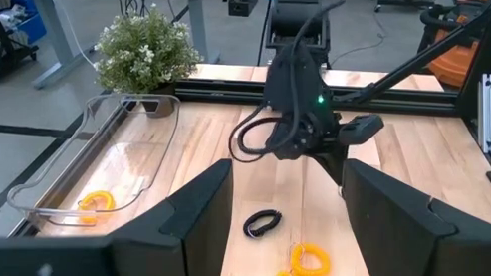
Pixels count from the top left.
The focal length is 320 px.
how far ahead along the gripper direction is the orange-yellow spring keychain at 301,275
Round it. Still 22 centimeters.
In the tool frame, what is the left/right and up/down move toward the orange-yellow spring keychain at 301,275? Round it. You'd go 4 centimeters to the right and 27 centimeters down.
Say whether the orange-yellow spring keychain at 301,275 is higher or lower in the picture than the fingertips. In the picture, the orange-yellow spring keychain at 301,275 appears lower than the fingertips.
